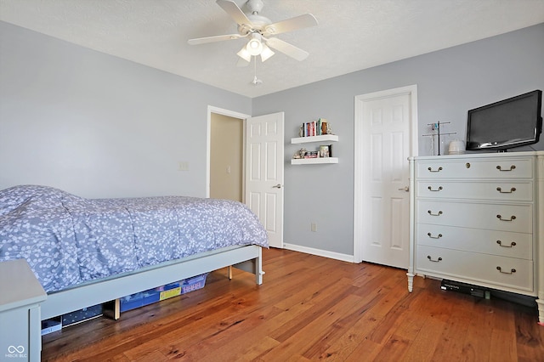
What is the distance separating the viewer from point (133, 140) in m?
3.20

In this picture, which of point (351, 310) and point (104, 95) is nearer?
point (351, 310)

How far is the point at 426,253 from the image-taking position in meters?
2.47

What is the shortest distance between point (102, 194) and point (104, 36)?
1544 millimetres

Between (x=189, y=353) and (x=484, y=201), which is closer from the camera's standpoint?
(x=189, y=353)

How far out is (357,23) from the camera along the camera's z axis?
2.33 m

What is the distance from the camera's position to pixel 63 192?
6.31 feet

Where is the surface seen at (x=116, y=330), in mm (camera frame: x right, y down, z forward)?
(-1011, 972, 1822)

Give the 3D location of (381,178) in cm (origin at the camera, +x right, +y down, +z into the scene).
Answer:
(130, -4, 332)

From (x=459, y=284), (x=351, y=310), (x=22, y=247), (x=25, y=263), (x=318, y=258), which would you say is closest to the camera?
(x=25, y=263)

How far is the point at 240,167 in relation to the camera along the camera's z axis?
4.73 m

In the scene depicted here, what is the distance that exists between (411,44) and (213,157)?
3592 mm

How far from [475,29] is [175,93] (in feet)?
10.6

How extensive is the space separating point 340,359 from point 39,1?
10.5 ft

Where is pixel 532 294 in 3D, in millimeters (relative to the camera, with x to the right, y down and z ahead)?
(1864, 812, 2000)

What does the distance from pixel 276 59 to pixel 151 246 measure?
2.29 metres

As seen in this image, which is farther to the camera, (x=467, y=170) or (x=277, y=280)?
(x=277, y=280)

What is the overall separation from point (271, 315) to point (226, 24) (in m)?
2.39

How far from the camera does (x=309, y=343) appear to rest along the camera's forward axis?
1.70 meters

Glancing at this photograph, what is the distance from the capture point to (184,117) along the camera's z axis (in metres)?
3.68

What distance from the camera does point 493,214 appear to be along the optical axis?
2.17 metres

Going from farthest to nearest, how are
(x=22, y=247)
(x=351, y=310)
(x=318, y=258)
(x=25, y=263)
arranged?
(x=318, y=258)
(x=351, y=310)
(x=22, y=247)
(x=25, y=263)

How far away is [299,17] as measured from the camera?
1.80 m
